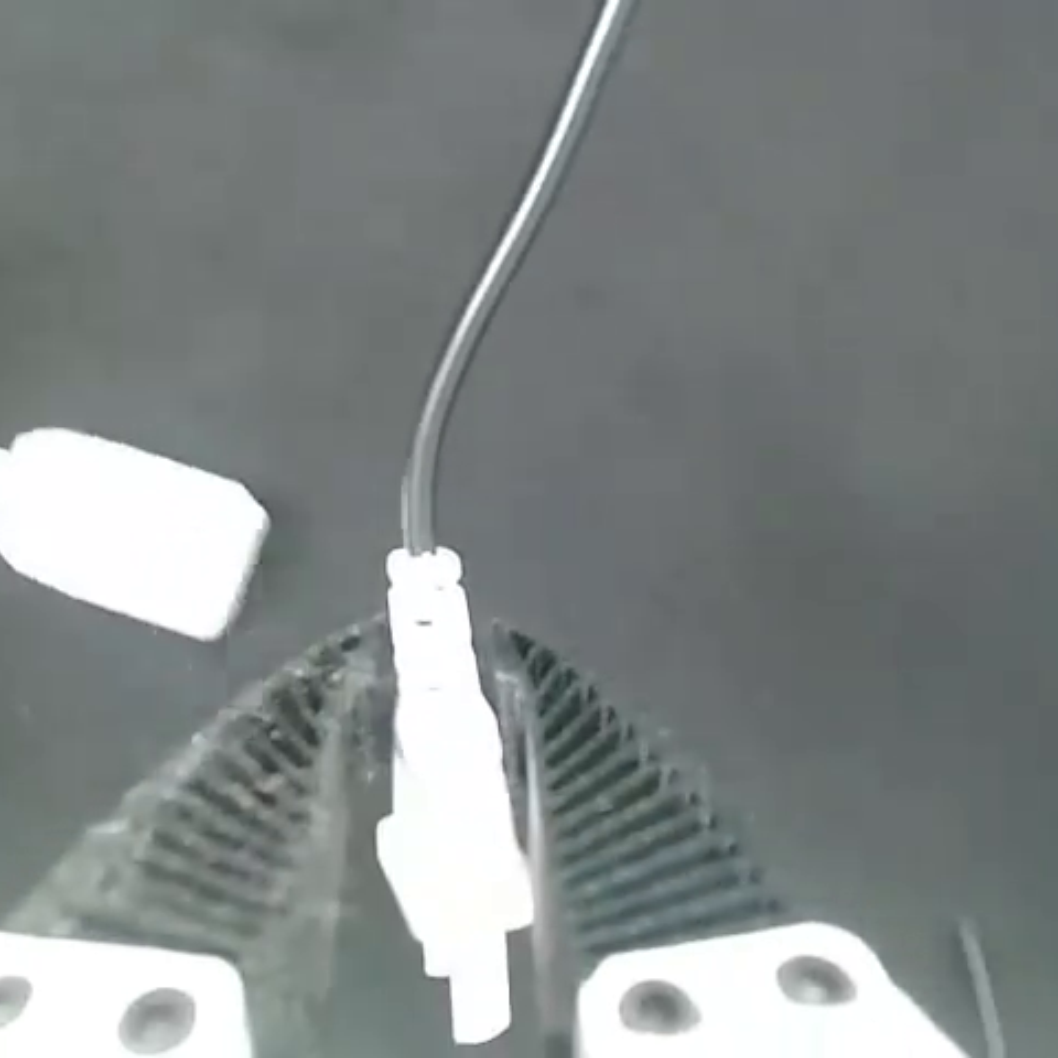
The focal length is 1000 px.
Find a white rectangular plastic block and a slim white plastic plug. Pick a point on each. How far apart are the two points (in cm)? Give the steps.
White rectangular plastic block: pixel (124, 530), depth ≈ 22.4 cm
Slim white plastic plug: pixel (444, 816), depth ≈ 11.7 cm
Gap in the image plane ≈ 8.3 cm
Depth gap = 22.4 - 11.7 = 10.7 cm
Distance = sqrt(gap in the image plane^2 + depth gap^2) = sqrt(8.3^2 + 10.7^2) = 13.5 cm
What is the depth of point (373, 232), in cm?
22.4
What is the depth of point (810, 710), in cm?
25.8
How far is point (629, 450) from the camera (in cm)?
23.9
